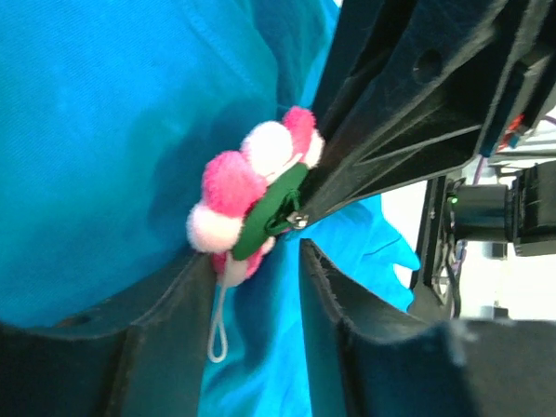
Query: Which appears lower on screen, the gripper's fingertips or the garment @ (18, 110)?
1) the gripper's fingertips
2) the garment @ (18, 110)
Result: 1
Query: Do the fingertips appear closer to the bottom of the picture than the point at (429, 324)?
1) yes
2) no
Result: 2
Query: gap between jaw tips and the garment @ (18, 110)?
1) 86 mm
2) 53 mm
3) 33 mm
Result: 1
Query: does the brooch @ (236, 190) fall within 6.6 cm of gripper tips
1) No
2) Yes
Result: 2
